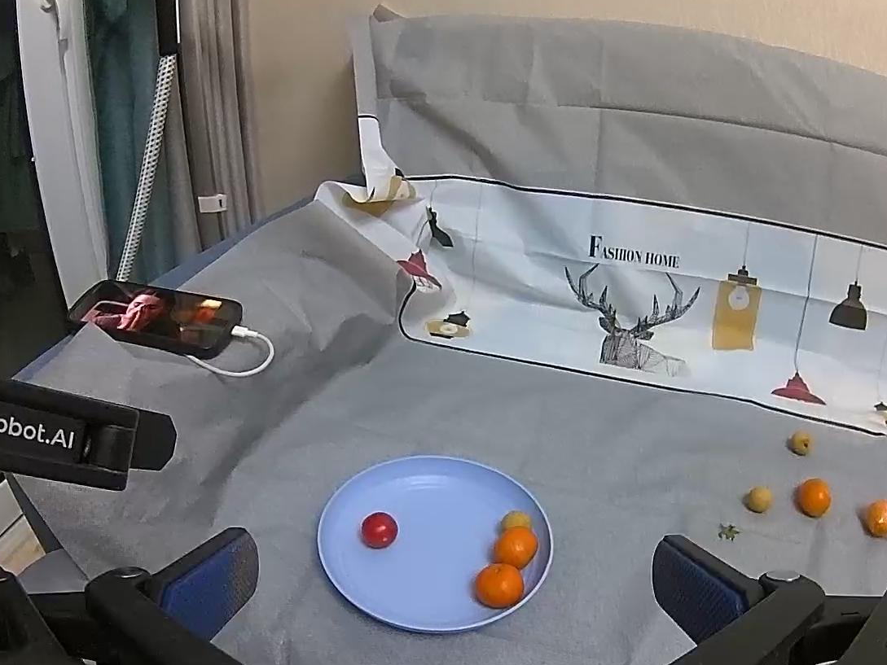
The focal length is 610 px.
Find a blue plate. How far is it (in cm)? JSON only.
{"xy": [415, 491], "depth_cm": 56.8}
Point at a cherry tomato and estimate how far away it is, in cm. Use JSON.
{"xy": [377, 529], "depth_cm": 50.6}
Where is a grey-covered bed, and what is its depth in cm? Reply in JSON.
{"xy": [627, 434], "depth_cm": 65.8}
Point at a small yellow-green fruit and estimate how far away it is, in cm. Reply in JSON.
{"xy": [514, 521], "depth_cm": 52.7}
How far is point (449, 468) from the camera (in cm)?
58.1
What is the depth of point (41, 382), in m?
0.392
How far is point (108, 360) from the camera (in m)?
0.423
